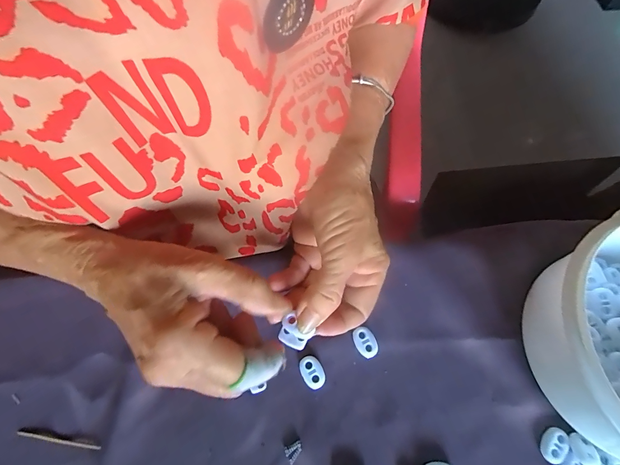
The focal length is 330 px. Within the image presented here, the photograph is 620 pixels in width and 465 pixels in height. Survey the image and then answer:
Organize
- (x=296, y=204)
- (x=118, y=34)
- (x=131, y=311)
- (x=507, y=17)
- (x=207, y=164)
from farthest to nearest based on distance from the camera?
(x=507, y=17) > (x=296, y=204) > (x=207, y=164) > (x=131, y=311) > (x=118, y=34)

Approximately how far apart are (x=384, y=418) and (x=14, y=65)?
0.906ft

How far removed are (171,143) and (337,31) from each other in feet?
0.393

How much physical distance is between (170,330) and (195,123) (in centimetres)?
10.6

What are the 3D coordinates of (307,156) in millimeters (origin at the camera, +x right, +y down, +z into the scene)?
(-2, -49, 213)

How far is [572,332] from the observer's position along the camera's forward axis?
0.189m

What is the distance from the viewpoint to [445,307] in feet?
0.850

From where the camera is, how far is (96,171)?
0.571 ft

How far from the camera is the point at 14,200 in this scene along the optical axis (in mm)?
183

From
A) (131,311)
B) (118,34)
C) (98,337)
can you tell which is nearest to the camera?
(118,34)

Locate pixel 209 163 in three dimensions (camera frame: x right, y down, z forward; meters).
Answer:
(-0.060, -0.042, 0.199)

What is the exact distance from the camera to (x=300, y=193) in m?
0.227

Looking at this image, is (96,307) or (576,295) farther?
(96,307)

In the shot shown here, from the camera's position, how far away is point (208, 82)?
0.521 feet

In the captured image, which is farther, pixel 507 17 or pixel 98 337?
pixel 507 17

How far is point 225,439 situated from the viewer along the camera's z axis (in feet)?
0.744

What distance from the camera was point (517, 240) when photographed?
0.932ft

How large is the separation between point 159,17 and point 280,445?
0.253 metres

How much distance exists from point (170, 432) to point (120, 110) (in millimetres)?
204

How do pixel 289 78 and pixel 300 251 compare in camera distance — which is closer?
pixel 289 78

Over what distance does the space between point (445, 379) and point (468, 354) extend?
0.084ft

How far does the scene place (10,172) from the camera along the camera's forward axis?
6.16 inches

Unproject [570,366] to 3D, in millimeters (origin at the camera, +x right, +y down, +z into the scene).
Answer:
(177, 91, 225)
